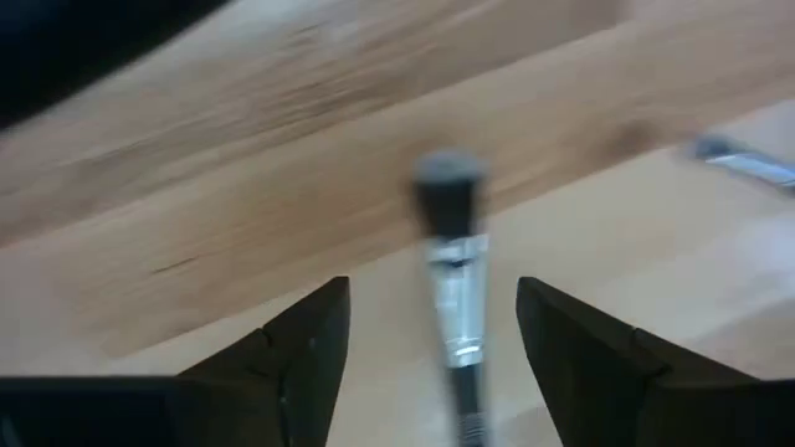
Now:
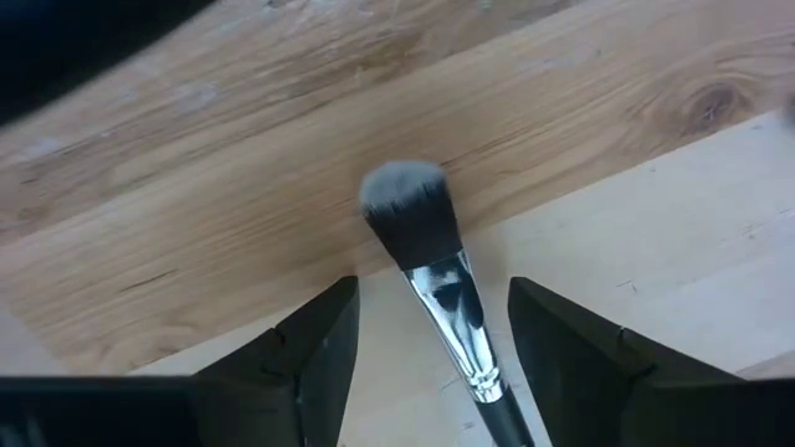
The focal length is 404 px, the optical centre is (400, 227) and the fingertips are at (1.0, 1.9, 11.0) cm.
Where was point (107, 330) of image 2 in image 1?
[130, 309]
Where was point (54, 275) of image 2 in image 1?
[90, 259]
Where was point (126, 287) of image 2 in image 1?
[150, 272]
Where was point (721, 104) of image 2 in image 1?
[635, 137]
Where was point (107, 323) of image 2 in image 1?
[131, 303]
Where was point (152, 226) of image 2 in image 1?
[178, 220]
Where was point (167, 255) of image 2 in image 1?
[188, 245]
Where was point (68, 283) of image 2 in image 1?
[101, 267]
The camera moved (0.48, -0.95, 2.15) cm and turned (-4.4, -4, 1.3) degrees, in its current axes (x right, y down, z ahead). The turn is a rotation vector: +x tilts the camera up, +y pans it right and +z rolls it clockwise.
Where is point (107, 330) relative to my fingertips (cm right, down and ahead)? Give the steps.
Match in image 1: (130, 309)
Lens distortion: small
With the camera's turn undone = (130, 309) rotated by (4.4, 4, -1.3) degrees = (174, 280)
Parallax in x = 174 − 107 = 67 px
Pixels from centre = 174 − 400 = -226 px
Depth = (focal length × move right − pixels from centre × move ahead) ÷ parallax = (404 × 0.48 − (-226) × 2.15) ÷ 67 = (193.92 − (-485.9)) ÷ 67 = 679.82 ÷ 67 = 10.1 cm
Right of the camera = (x − centre x) × depth ÷ focal length = (107 − 400) × 10.1 ÷ 404 = -7.3 cm
Down from the camera = (y − centre y) × depth ÷ focal length = (330 − 227) × 10.1 ÷ 404 = 2.6 cm
Offset = (right, down, depth) − fingertips = (-7.3, 2.6, 10.1) − (1.0, 1.9, 11.0) = (-8.3, 0.7, -0.9) cm
Between the fingers? no
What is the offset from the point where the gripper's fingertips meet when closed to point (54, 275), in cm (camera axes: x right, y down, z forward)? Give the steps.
Match in image 1: (90, 259)
Lens distortion: small
With the camera's turn undone = (90, 259) rotated by (4.4, 4, -1.3) degrees = (134, 233)
Parallax in x = 134 − 54 = 80 px
Pixels from centre = 134 − 400 = -266 px
Depth = (focal length × move right − pixels from centre × move ahead) ÷ parallax = (404 × 0.48 − (-266) × 2.15) ÷ 80 = (193.92 − (-571.9)) ÷ 80 = 765.82 ÷ 80 = 9.6 cm
Right of the camera = (x − centre x) × depth ÷ focal length = (54 − 400) × 9.6 ÷ 404 = -8.2 cm
Down from the camera = (y − centre y) × depth ÷ focal length = (275 − 227) × 9.6 ÷ 404 = 1.1 cm
Offset = (right, down, depth) − fingertips = (-8.2, 1.1, 9.6) − (1.0, 1.9, 11.0) = (-9.2, -0.8, -1.4) cm
Between the fingers? no
